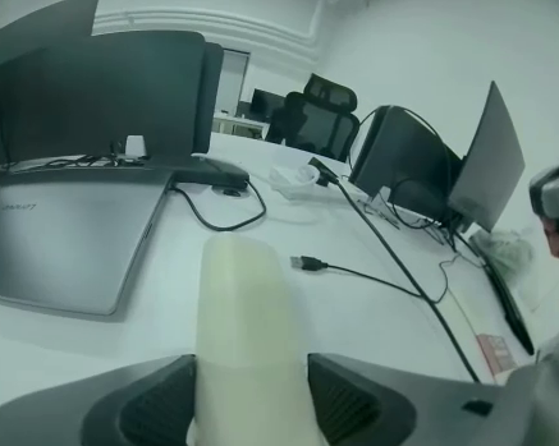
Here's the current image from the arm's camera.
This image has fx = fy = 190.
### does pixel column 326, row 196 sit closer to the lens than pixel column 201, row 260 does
No

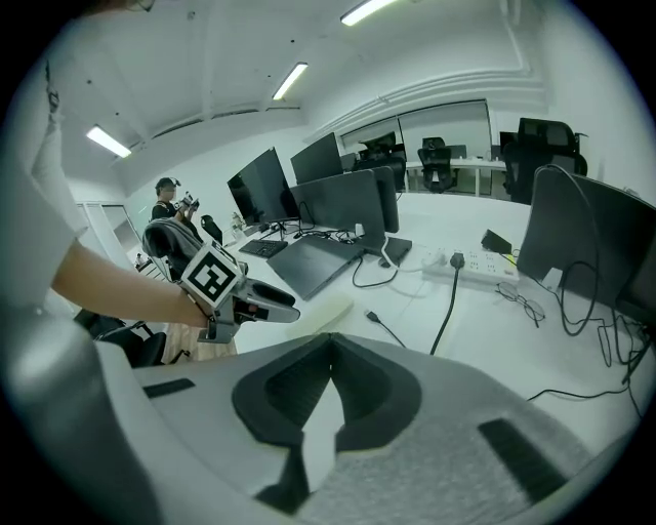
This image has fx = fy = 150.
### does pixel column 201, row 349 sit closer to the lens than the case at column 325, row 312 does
No

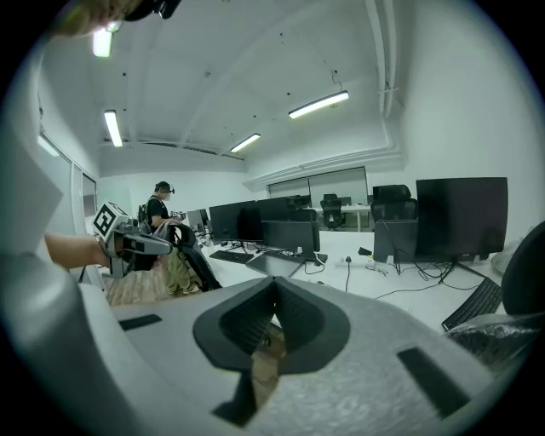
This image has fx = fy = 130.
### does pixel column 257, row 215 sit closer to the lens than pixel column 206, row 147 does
Yes

